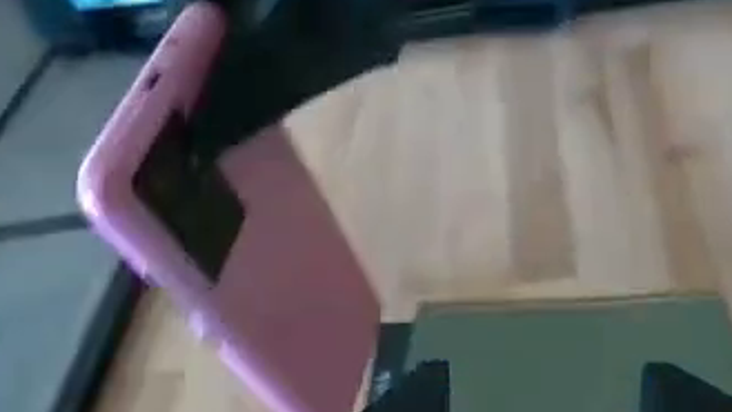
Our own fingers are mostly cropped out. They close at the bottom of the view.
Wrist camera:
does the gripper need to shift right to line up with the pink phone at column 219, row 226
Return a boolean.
False
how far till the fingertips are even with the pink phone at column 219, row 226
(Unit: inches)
About 3.5 inches.
